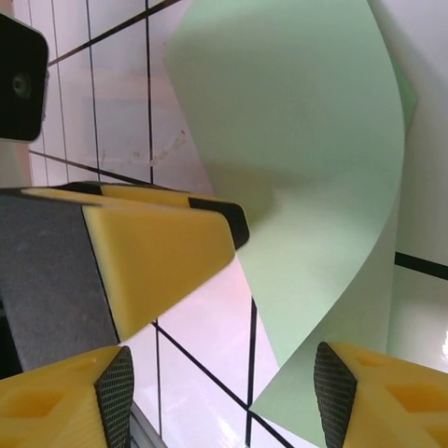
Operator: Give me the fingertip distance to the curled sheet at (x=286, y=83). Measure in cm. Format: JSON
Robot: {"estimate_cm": 10.0}
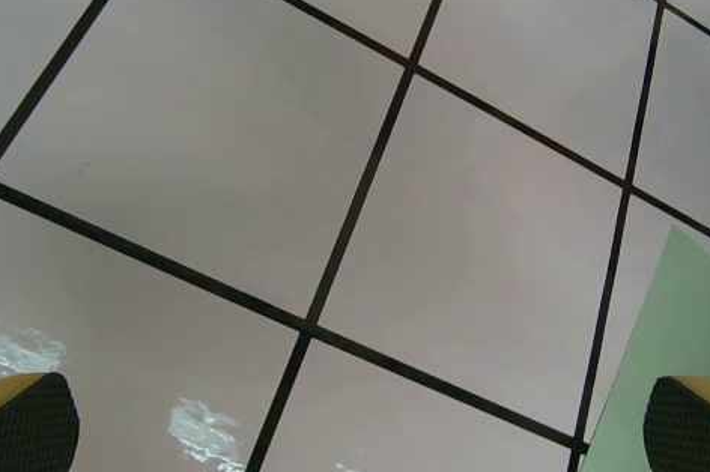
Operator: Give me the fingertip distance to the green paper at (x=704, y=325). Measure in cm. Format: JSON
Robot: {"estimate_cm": 19.2}
